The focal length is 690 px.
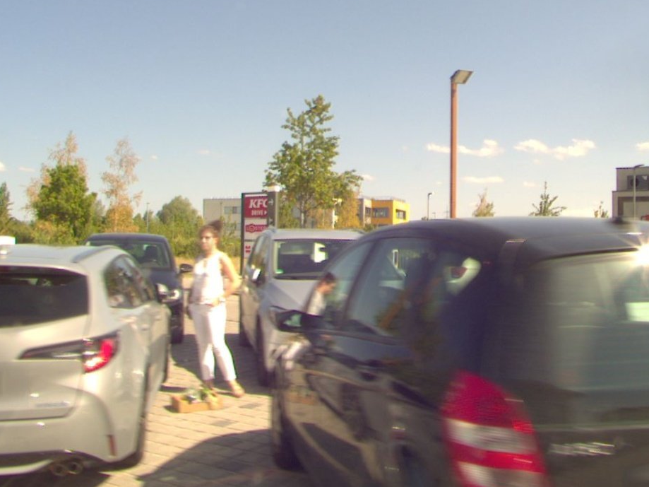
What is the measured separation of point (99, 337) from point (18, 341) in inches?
16.6

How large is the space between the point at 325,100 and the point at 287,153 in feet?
7.00

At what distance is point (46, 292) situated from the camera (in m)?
4.19

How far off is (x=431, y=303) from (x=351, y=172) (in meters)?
20.2

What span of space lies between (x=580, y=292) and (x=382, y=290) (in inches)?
46.4

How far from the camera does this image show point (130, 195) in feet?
171

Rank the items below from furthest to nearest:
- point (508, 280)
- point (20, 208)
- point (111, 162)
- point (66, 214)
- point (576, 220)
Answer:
point (111, 162), point (20, 208), point (66, 214), point (576, 220), point (508, 280)

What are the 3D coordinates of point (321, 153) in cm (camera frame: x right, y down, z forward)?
(-6, -283, 2251)

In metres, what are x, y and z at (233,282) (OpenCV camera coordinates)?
(-0.89, 0.37, 6.91)

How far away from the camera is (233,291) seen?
22.6 feet

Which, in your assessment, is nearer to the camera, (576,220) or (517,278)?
(517,278)

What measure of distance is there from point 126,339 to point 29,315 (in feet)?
1.95

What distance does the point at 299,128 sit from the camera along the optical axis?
23.1 m

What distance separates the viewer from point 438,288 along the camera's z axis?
254 centimetres

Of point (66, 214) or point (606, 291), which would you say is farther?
point (66, 214)

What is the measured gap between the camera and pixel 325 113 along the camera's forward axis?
22.9 m

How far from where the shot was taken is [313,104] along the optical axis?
75.4ft

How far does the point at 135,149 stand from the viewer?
52.9 metres

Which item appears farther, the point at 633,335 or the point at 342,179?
the point at 342,179

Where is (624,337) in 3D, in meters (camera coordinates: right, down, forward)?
(1.54, 0.46, 3.48)

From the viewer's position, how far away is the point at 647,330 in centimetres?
336

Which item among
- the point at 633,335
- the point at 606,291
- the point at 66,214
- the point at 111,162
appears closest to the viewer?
the point at 606,291

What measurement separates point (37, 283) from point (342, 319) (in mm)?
2037
